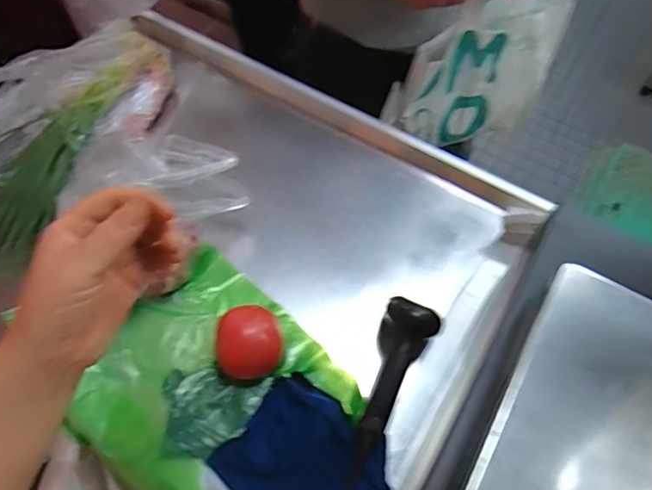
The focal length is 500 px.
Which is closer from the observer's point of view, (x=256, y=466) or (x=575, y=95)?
(x=256, y=466)

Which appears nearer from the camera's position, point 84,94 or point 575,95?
point 84,94

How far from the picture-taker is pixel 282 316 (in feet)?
1.920

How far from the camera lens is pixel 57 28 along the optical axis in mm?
940

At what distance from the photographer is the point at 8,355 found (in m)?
0.272

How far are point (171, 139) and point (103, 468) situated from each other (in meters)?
0.403

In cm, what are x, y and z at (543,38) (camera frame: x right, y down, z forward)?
(35.9, -34.3, 85.8)

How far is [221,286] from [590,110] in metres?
1.980

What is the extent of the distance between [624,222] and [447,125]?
1.138 m

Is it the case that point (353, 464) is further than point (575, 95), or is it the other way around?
point (575, 95)

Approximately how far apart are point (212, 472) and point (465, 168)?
491mm

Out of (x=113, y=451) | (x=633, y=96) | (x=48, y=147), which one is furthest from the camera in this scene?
(x=633, y=96)

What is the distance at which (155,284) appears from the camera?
579 mm

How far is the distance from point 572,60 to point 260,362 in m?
2.131

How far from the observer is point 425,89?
84.8cm

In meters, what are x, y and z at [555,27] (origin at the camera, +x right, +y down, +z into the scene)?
(0.375, -0.358, 0.850)

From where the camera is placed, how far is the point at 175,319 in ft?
1.896

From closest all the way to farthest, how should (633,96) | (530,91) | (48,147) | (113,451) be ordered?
(113,451) < (48,147) < (530,91) < (633,96)

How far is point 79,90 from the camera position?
2.100ft

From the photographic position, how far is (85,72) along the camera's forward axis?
2.103 feet

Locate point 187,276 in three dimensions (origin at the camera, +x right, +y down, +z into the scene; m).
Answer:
(-0.169, 0.038, 0.609)

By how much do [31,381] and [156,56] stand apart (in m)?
0.576

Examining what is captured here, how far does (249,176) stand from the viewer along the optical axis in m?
0.673
